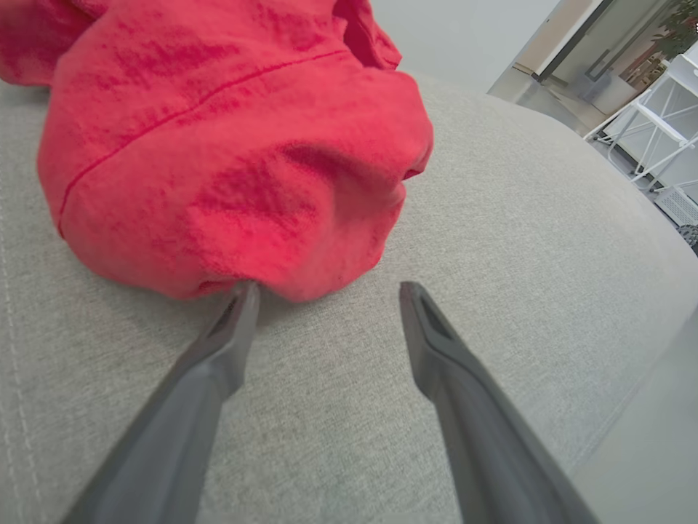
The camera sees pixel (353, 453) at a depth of 15.2 centimetres.
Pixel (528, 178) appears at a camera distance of 44.9 centimetres.
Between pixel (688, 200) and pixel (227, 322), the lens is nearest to pixel (227, 322).
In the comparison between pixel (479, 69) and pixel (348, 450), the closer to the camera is pixel (348, 450).
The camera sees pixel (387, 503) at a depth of 15.0 centimetres.
